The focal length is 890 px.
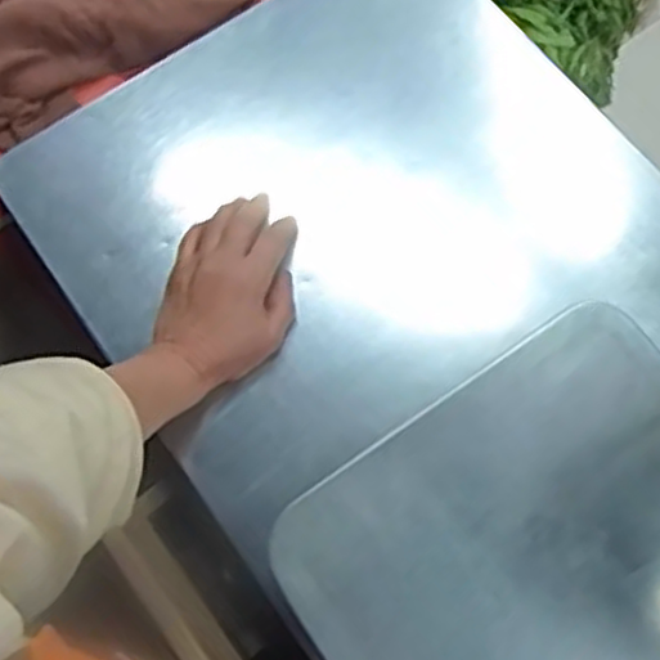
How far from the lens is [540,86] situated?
778 mm

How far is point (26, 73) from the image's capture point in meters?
0.798

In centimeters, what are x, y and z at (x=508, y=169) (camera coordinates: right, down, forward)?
(15.6, -14.1, 76.3)

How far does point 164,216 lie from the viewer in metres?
0.732

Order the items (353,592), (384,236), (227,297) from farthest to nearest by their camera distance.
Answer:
(384,236), (227,297), (353,592)

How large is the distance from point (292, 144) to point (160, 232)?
0.445 feet

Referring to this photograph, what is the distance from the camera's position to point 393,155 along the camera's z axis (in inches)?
29.92

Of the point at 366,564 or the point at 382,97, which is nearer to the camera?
the point at 366,564

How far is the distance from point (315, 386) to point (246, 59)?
304mm

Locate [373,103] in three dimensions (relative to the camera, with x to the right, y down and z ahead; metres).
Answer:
(0.039, -0.200, 0.768)

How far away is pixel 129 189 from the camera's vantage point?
2.432 feet

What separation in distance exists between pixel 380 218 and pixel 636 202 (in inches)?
8.64

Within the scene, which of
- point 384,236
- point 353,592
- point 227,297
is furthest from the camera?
point 384,236

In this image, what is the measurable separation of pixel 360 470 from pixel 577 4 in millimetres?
661

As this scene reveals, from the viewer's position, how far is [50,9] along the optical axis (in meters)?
0.785

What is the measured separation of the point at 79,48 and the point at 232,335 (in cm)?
33.8

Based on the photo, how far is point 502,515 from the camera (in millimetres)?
577

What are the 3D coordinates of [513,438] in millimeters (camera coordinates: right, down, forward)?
(121, 71, 588)

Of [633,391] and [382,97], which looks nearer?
[633,391]

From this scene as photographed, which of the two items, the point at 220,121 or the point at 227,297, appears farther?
the point at 220,121

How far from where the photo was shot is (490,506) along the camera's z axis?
0.578 m

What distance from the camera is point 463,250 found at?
2.425 ft

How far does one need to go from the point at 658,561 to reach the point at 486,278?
0.260 meters
